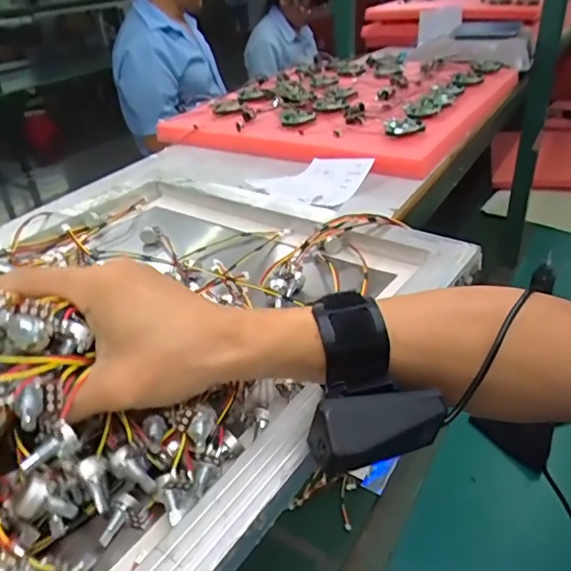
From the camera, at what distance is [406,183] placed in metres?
0.636

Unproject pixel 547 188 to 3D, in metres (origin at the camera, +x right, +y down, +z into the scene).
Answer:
(0.813, -0.301, 1.615)

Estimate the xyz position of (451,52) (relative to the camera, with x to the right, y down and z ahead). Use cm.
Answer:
(37.5, -52.7, 117.5)

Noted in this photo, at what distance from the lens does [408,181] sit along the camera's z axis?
0.633 m

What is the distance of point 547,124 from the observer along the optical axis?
214.2cm

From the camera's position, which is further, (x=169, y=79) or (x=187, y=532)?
(x=169, y=79)

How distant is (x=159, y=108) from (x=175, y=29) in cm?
25.8

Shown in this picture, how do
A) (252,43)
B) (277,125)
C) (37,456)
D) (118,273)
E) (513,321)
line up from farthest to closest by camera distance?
(252,43) → (277,125) → (513,321) → (118,273) → (37,456)

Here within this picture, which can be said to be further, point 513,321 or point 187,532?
point 513,321

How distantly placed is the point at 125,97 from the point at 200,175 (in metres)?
0.870

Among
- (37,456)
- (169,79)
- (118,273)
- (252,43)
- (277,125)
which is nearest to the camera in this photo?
(37,456)

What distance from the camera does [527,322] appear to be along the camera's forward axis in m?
0.291

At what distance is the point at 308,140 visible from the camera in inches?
28.17

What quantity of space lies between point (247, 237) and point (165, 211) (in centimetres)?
12.8

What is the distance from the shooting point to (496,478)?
2.591 feet

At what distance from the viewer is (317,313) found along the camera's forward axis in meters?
0.278

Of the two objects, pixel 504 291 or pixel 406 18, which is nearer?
pixel 504 291

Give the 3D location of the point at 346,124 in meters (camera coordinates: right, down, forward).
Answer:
(0.088, -0.232, 0.749)

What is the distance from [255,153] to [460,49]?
67.2 centimetres

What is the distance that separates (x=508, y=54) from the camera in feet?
3.877

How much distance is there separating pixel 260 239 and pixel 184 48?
3.962 ft

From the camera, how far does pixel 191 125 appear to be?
79.7cm

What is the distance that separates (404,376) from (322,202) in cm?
32.2
